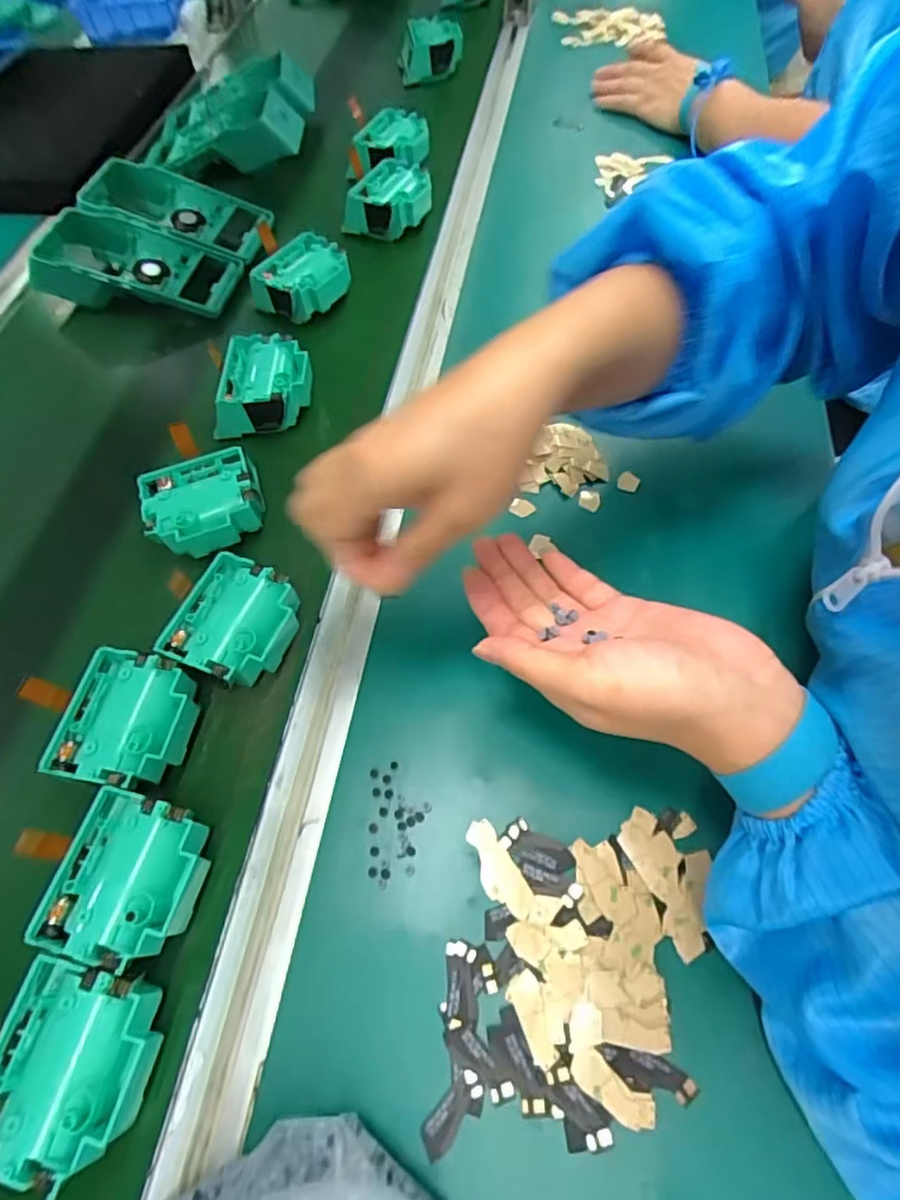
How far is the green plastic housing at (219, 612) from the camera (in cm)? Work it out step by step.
Opposite edges: (266, 566), (211, 676)
Real span ≈ 7.6 cm
Span in pixels = √((266 - 211)² + (676 - 566)²) = 123 px
Focal length ≈ 590 px
Distance from the camera = focal length × real span / span in pixels = 590 × 7.6 / 123 = 36.5 cm
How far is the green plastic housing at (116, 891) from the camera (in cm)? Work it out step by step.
Opposite edges: (169, 803), (87, 967)
Real span ≈ 9.4 cm
Span in pixels = √((169 - 87)² + (967 - 803)²) = 183 px
Distance from the camera = focal length × real span / span in pixels = 590 × 9.4 / 183 = 30.3 cm
